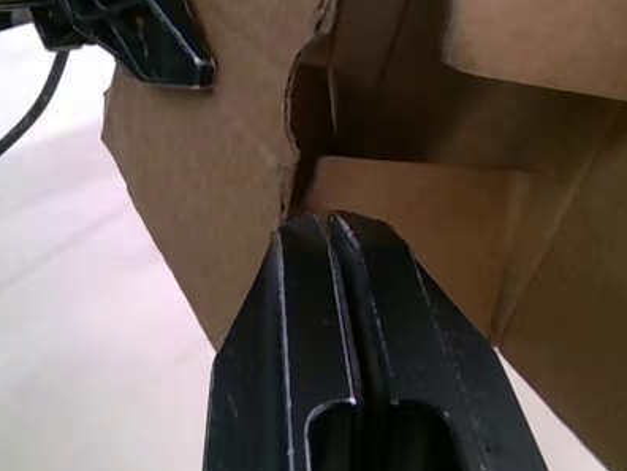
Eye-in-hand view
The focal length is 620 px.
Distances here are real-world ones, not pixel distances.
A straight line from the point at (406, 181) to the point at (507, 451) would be 0.061 m long.
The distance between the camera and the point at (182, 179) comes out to 0.124 m.
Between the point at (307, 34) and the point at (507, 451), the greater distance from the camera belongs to the point at (307, 34).
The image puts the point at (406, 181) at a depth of 0.112 m.
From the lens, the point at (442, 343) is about 0.067 m away.
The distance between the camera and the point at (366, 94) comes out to 0.135 m.
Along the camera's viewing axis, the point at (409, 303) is 0.070 m out.
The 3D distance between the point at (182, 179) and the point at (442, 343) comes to 0.074 m.
